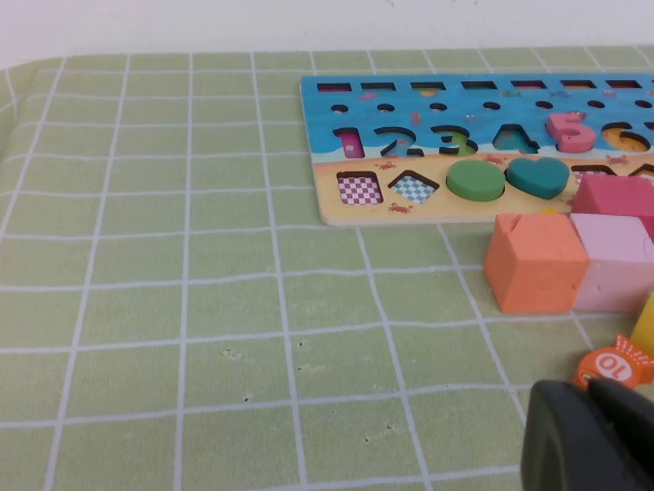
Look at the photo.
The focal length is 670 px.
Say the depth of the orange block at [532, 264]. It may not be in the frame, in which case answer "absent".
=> 0.316 meters
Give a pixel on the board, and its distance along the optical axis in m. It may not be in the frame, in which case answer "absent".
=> [433, 129], 0.473 meters
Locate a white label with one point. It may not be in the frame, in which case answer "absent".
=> absent
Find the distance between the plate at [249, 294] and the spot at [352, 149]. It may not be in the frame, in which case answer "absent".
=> absent
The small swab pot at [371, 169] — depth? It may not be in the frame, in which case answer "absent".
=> absent
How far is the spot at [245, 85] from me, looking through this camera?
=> 0.526 meters
